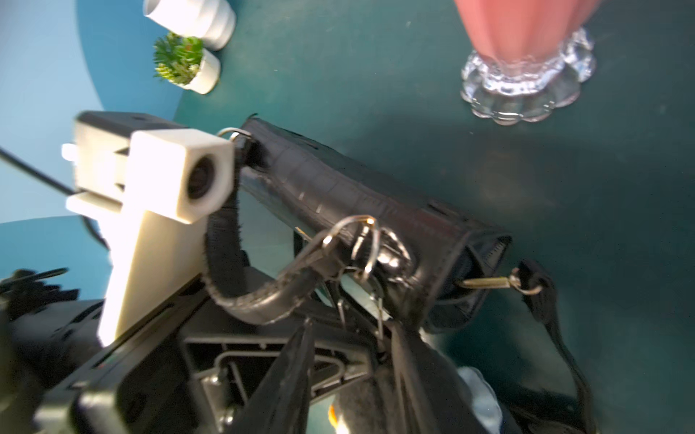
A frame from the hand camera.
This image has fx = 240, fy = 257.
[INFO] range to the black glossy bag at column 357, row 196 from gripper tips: 0.069 meters
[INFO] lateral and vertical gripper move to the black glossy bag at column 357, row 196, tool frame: right 0.001 meters, up 0.036 meters
